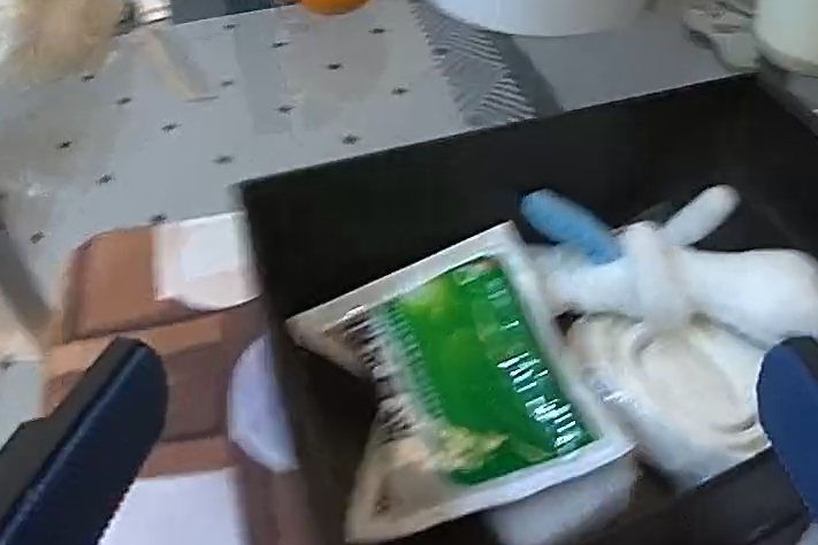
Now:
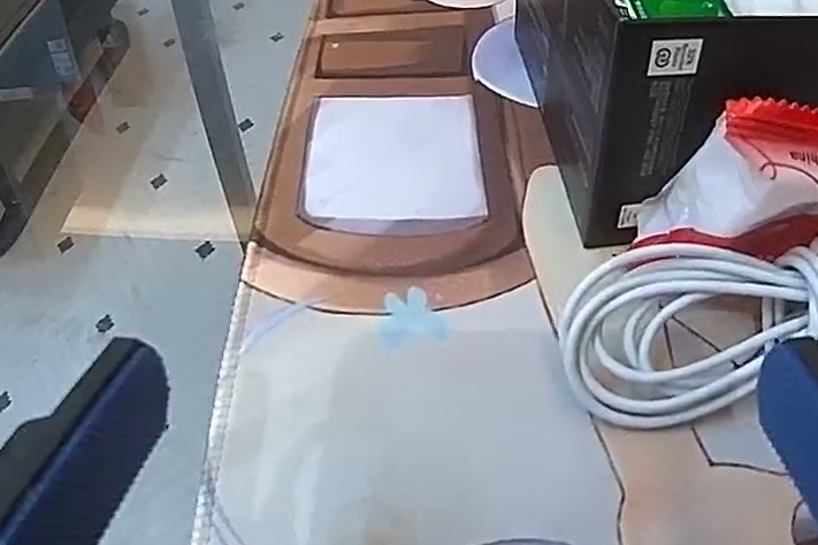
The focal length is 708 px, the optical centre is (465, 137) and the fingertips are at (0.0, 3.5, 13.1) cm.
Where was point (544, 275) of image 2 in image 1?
out of view
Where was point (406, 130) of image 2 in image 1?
[165, 533]
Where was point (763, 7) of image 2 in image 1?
[586, 301]
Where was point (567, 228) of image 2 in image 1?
out of view
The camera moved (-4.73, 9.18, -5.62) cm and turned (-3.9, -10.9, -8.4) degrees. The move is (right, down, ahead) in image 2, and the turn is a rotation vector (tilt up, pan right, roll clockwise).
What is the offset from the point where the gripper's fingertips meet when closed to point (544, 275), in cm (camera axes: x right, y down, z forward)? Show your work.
Same point in image 1: out of view, so can't triangulate
Depth by eye ≈ 19.3 cm
Right of the camera = (x - centre x) × depth / focal length = (544 - 465) × 19.3 / 708 = 2.2 cm
Down from the camera = (y - centre y) × depth / focal length = (275 - 137) × 19.3 / 708 = 3.8 cm
From the fingertips = (right, down, depth) - fingertips = (2.2, 3.8, 19.3) - (0.0, 3.5, 13.1) = (2.2, 0.3, 6.2) cm
Between the fingers? no
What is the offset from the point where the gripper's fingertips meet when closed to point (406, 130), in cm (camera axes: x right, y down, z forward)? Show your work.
Same point in image 1: (165, 533)
Lens distortion: too large to triangulate
Depth by eye ≈ 24.3 cm
Right of the camera = (x - centre x) × depth / focal length = (406 - 465) × 24.3 / 708 = -2.0 cm
Down from the camera = (y - centre y) × depth / focal length = (130 - 137) × 24.3 / 708 = -0.2 cm
From the fingertips = (right, down, depth) - fingertips = (-2.0, -0.2, 24.3) - (0.0, 3.5, 13.1) = (-2.0, -3.7, 11.2) cm
Between the fingers? no
